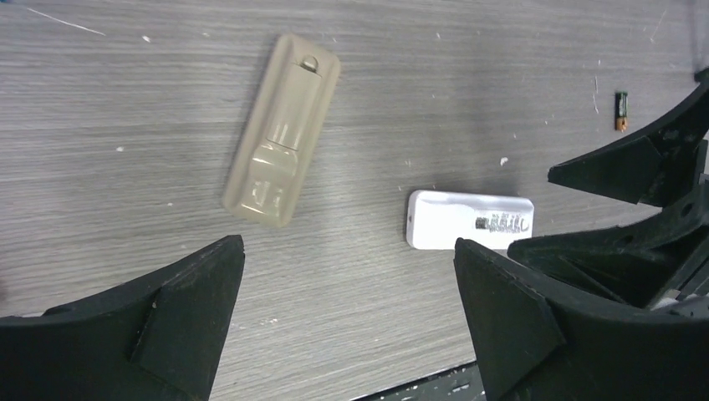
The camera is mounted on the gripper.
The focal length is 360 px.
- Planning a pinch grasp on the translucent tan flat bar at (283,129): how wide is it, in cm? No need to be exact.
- I'd estimate 5 cm.
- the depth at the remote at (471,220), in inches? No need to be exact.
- Depth: 12 in.
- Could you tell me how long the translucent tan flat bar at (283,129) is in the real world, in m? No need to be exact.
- I'd say 0.13 m.
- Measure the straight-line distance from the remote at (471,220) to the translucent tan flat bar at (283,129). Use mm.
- It's about 175 mm.
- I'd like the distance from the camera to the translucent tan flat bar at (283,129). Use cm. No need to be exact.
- About 25 cm.
